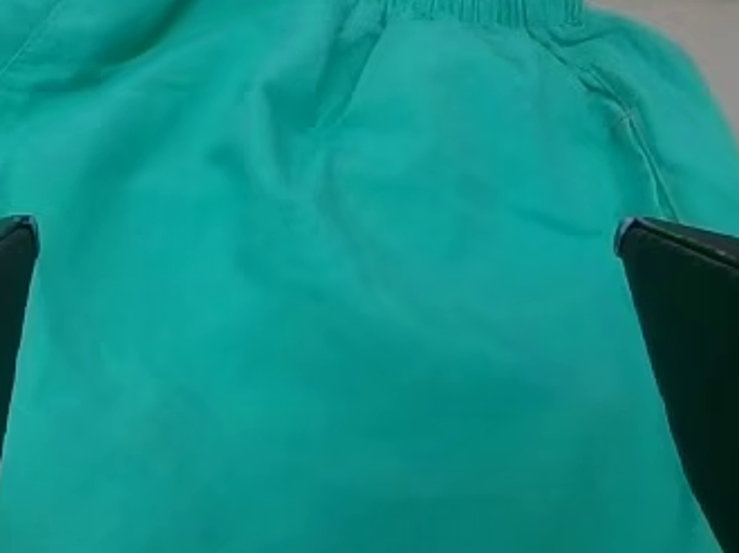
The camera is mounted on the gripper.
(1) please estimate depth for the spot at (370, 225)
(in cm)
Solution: The depth is 22.3 centimetres.
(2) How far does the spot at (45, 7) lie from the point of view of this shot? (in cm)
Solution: Maybe 23.4 centimetres.
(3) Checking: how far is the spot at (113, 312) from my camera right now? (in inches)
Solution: Estimated at 7.8 inches.
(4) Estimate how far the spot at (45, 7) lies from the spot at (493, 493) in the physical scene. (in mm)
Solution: Around 172 millimetres.
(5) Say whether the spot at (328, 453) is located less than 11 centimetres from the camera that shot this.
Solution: no
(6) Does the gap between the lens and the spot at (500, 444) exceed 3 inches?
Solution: yes
